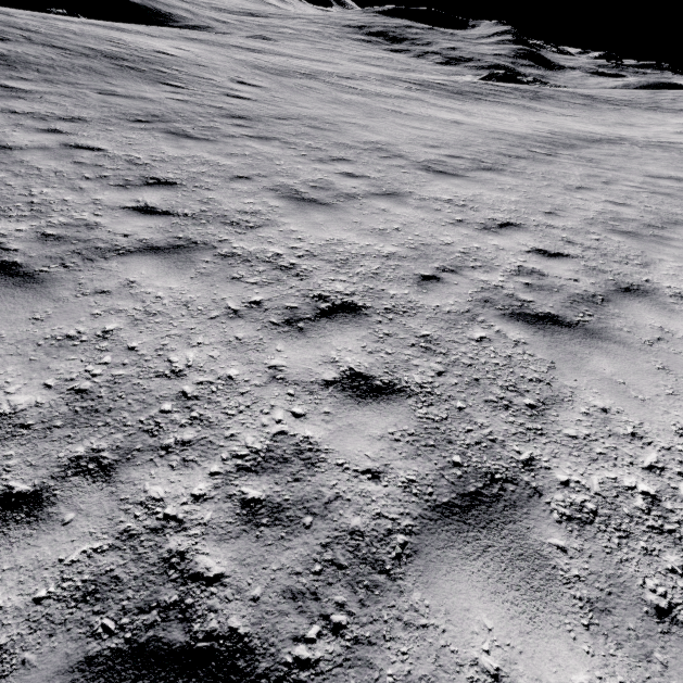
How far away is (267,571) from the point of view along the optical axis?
184 cm

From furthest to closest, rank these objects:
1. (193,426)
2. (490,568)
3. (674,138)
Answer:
(674,138) → (193,426) → (490,568)

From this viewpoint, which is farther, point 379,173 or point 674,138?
point 674,138

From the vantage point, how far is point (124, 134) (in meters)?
7.24

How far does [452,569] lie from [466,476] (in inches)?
24.0

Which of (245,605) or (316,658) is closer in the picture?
(316,658)

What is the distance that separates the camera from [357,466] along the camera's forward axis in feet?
7.73

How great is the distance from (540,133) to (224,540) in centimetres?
1939

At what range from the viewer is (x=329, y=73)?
21.7 m

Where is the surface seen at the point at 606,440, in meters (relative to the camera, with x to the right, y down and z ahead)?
(2.06, 0.77, 2.70)

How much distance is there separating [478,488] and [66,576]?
2372mm

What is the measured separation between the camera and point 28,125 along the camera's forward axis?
6800 millimetres

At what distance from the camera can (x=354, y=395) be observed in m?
2.81

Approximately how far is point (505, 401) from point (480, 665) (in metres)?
1.80

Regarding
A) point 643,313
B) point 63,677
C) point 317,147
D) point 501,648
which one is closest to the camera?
point 63,677

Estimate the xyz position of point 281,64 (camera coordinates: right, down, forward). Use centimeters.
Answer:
(-365, -1687, 2114)

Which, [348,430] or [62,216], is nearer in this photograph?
[348,430]

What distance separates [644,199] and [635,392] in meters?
7.61

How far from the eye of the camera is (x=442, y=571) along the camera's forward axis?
194 cm

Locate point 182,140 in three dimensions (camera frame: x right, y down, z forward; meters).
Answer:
(-3.42, -4.32, 7.47)

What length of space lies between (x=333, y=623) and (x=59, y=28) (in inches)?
988

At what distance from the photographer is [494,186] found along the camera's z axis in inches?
307

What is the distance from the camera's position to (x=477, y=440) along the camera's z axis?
2617 mm
